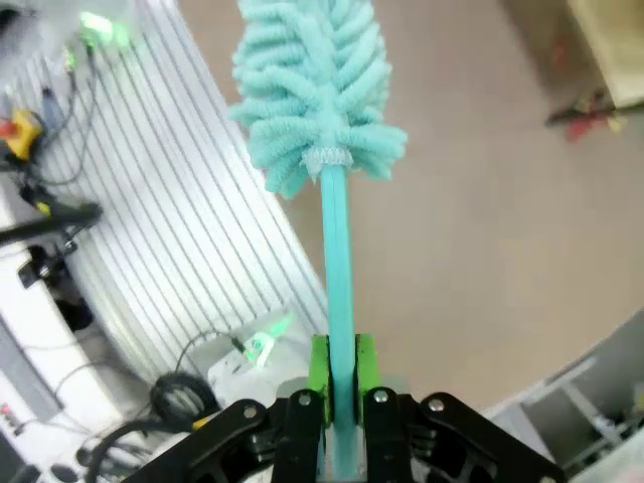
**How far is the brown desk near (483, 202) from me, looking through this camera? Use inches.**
18.1

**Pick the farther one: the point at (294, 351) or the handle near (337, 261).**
point at (294, 351)

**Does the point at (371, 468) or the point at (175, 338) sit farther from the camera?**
point at (175, 338)

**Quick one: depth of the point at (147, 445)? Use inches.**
25.0

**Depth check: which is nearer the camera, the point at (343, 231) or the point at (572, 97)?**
point at (343, 231)

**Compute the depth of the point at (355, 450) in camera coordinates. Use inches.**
4.8

